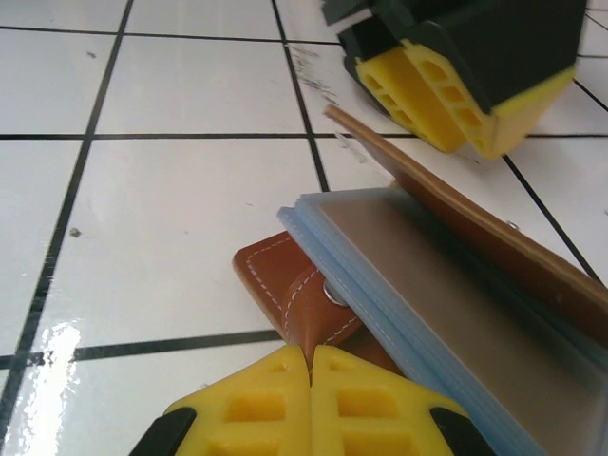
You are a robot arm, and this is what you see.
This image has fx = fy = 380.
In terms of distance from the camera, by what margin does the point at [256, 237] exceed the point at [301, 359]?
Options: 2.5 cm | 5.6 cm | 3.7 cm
5.6 cm

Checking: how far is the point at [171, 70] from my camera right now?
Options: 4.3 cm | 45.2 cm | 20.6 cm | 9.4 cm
20.6 cm

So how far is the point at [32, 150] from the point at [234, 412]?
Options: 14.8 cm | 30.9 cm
14.8 cm

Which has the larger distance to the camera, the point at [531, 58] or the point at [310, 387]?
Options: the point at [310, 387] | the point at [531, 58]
the point at [531, 58]

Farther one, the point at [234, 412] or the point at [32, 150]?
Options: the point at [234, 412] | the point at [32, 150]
the point at [32, 150]

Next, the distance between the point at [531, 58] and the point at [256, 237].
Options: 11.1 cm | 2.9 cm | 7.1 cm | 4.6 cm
11.1 cm

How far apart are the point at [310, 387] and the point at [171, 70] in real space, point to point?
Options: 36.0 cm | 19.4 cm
19.4 cm

